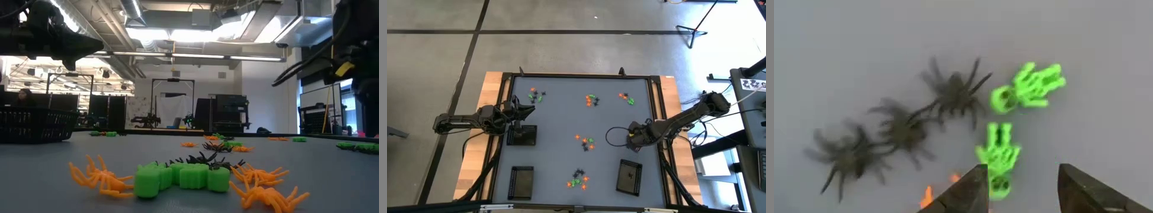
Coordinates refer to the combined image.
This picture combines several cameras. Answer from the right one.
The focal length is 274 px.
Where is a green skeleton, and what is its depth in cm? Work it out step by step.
Location: (1000, 159)
Opposite edges: (989, 122), (1010, 190)
Apparent span = √((1010 - 989)² + (190 - 122)²) = 71 px
Real span ≈ 3.5 cm
Distance = focal length · real span / apparent span = 274 · 3.5 / 71 = 13.5 cm
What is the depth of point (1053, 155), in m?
0.136
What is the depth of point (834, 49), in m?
0.115
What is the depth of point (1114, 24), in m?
0.132
